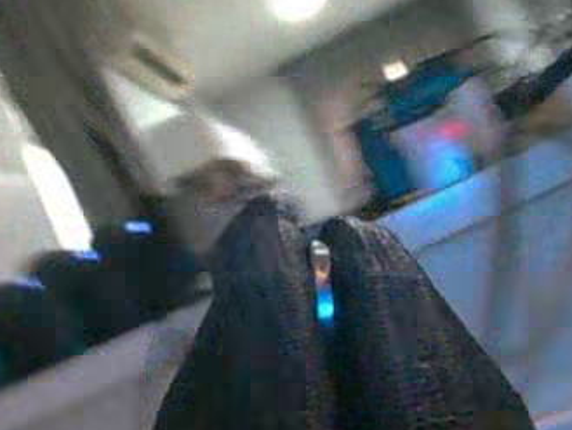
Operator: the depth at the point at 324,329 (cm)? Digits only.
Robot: 7.4
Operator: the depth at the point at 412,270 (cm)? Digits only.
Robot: 8.1
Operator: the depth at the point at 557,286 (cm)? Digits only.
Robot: 54.2
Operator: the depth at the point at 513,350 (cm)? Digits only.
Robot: 54.8
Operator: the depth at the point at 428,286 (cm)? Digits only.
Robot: 7.9
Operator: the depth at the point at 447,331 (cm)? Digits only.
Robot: 7.2
